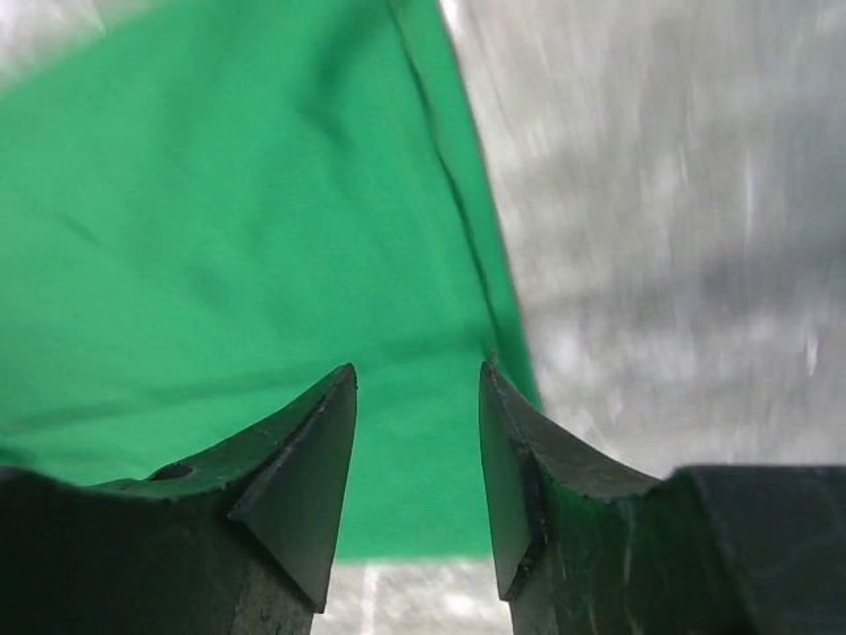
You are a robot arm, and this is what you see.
1. How far across, left or right, is the green cloth at (247, 208) from the jaws?
(1) 0.081 meters left
(2) 0.081 meters right
(1)
2. If the gripper moves 0.2 meters in the direction it points, is it still short of the green cloth at (247, 208), or not?
(1) Yes
(2) No
(2)
